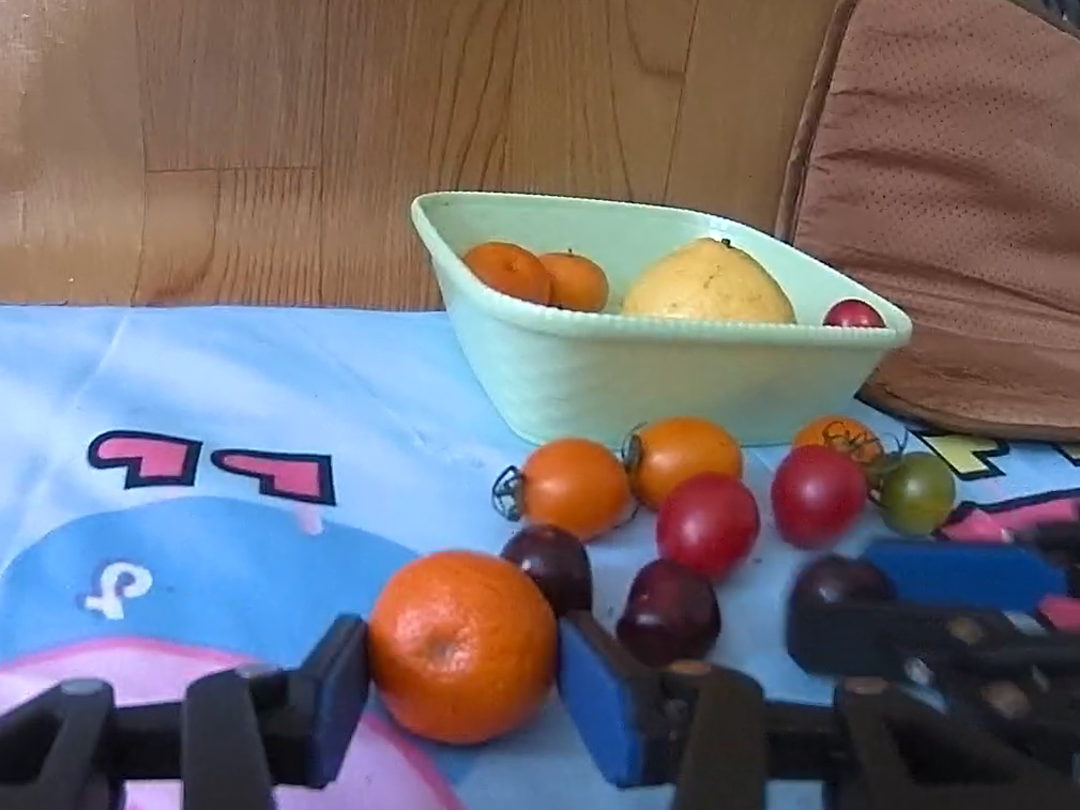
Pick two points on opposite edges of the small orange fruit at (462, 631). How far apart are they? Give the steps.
Actual size ≈ 3.6 cm
Edge pixels: (462, 550), (462, 744)
Size in the image = 744 − 550 = 194 px
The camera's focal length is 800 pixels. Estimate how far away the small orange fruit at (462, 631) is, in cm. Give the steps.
Depth = focal length × actual size ÷ size in the image = 800 × 3.6 ÷ 194 = 14.8 cm
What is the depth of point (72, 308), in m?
0.32
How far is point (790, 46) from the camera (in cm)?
35.4
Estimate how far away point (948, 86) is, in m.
0.35
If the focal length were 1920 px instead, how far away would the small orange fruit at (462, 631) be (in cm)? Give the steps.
Depth = focal length × actual size ÷ size in the image = 1920 × 3.6 ÷ 194 = 35.6 cm
